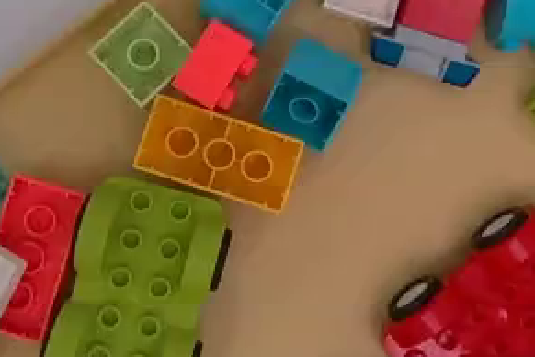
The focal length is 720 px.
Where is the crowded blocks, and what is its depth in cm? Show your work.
Pixel: (219, 155)
Endpoints: (144, 130), (296, 181)
Size in the image = sqrt((296 - 144)^2 + (181 - 130)^2) = 160 px
True size ≈ 6.6 cm
Distance = focal length * true size / size in the image = 720 * 6.6 / 160 = 29.7 cm
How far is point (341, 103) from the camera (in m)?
0.303
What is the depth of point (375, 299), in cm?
32.1
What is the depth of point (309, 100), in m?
0.300
